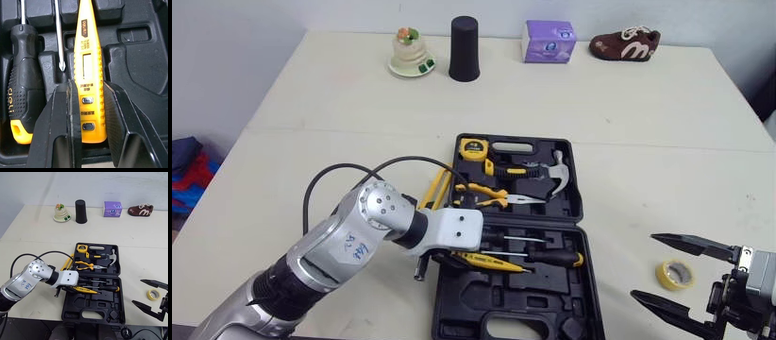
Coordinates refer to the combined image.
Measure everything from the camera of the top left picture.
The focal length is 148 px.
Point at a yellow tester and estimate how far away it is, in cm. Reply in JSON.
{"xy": [84, 61], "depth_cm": 9.5}
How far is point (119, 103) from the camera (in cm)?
6.8
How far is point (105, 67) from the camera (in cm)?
11.1
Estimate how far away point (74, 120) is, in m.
0.065
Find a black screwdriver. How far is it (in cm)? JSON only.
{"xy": [24, 98], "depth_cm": 9.5}
